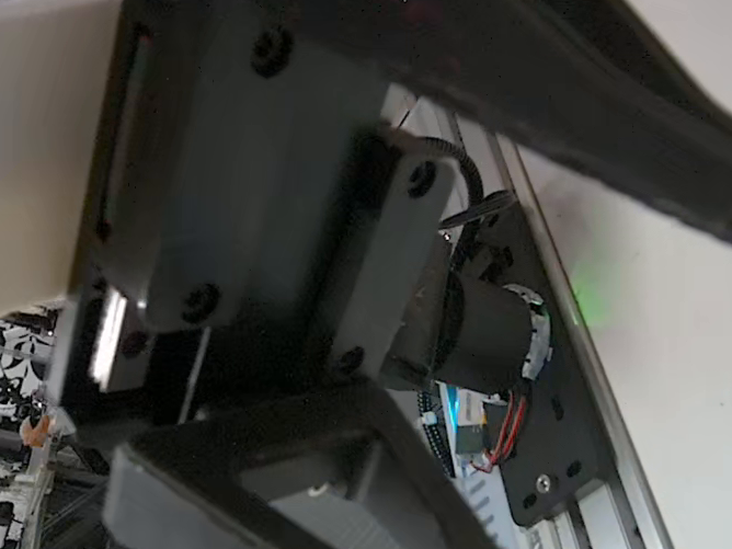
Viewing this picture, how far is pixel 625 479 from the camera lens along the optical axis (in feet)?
1.27

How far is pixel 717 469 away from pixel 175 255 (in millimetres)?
307

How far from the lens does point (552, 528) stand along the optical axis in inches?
16.41

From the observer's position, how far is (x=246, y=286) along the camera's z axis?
133 millimetres

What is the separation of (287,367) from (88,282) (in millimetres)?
48

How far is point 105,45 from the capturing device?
11.0cm

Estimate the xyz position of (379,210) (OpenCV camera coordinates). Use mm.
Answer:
(1, -11, 142)

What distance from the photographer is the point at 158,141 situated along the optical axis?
109mm

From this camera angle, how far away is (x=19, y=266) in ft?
0.37

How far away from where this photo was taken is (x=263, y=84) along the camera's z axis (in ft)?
0.37

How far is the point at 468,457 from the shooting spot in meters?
0.49

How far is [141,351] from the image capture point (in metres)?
0.13

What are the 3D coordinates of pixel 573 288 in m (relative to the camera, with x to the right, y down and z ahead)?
(0.118, 0.009, 0.459)

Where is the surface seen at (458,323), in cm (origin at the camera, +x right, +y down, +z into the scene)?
(4.9, 2.7, 43.1)
